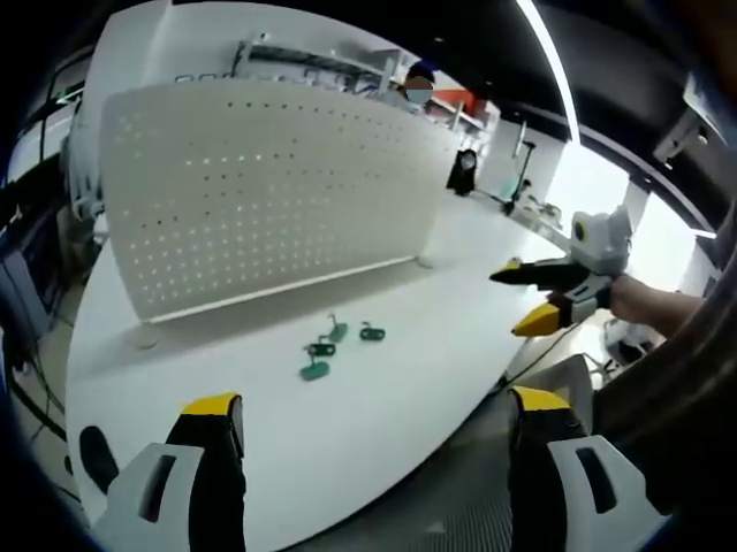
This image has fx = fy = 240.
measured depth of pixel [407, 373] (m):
0.37
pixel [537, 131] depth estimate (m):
3.75
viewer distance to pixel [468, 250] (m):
0.87
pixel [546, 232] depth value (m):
2.64
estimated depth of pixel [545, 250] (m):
1.29
